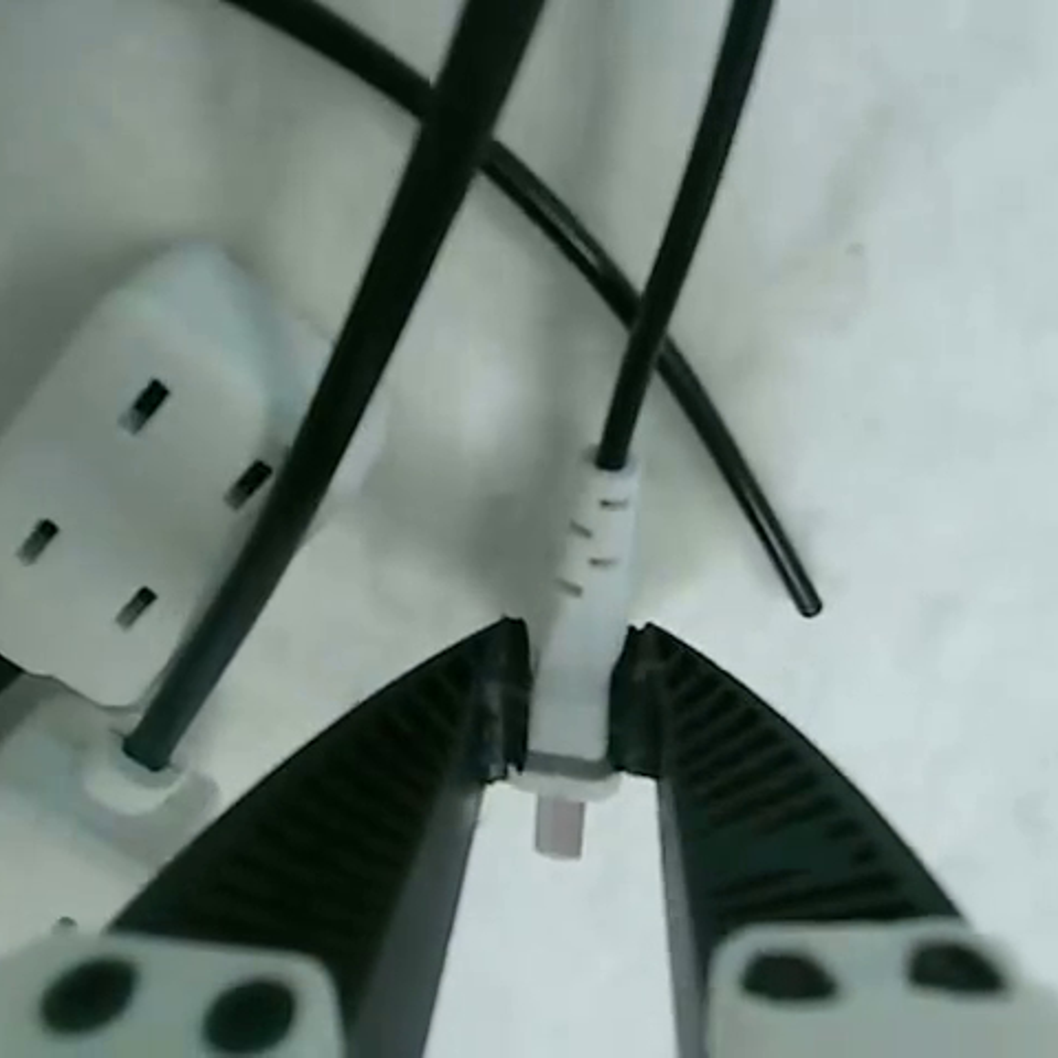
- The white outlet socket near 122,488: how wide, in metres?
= 0.026
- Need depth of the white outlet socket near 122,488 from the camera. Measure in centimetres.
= 10.7
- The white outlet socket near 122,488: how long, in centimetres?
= 5.2
